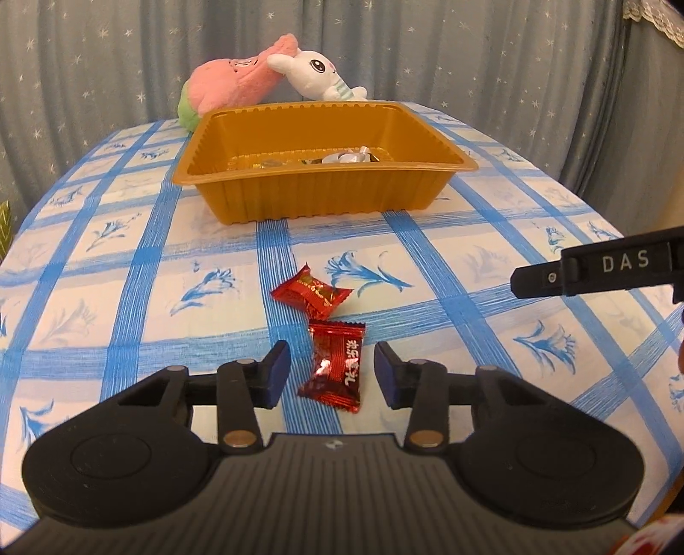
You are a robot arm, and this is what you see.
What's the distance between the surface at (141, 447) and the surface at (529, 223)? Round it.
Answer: 39 centimeters
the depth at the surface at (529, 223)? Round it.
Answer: 31 centimeters
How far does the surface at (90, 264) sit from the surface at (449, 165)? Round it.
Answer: 34 centimeters
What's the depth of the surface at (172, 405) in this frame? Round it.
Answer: 7 centimeters
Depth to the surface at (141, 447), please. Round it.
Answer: 5 centimeters
